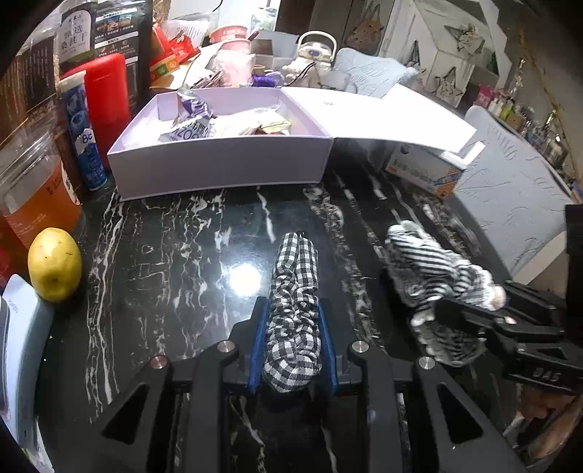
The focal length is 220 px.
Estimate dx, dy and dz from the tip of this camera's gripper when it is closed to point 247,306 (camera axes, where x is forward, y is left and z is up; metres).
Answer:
(0.016, 0.029, -0.006)

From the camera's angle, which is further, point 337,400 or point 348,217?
point 348,217

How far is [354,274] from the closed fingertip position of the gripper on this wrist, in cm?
7.2

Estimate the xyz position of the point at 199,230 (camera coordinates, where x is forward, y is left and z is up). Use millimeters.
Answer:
(179, 77, 13)

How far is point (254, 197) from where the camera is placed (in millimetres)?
215

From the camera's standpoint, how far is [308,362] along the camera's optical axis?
83 mm

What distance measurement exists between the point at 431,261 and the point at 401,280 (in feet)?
0.109

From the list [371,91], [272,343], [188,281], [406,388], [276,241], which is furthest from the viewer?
[371,91]

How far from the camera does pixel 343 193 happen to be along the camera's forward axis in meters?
0.245

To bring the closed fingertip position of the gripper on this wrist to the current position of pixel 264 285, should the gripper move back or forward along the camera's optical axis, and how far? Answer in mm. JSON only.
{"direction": "forward", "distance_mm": 29}

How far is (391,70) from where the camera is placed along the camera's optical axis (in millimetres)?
494

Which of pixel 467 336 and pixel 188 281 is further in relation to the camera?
pixel 188 281

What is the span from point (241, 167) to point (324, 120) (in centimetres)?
11.4

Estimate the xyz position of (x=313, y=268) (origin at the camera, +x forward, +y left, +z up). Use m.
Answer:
(0.131, -0.014, -0.013)

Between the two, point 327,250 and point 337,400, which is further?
point 327,250

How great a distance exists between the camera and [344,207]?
22.9 centimetres

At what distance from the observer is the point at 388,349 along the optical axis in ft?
0.462

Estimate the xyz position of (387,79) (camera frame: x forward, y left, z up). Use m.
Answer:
(0.498, -0.298, 0.515)

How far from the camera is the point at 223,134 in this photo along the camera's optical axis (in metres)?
0.261

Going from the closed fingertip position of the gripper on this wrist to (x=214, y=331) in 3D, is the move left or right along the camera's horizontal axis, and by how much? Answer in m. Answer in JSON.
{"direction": "left", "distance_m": 0.049}

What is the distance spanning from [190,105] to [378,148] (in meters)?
0.273

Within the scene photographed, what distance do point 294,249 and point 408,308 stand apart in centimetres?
11.4

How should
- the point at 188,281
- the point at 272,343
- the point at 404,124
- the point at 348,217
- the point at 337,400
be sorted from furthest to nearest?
the point at 404,124 > the point at 348,217 > the point at 188,281 > the point at 337,400 > the point at 272,343

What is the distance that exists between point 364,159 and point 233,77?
272 mm

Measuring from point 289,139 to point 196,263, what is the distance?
13.6 centimetres

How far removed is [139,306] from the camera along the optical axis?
5.05 inches

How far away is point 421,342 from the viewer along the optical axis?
5.40 inches
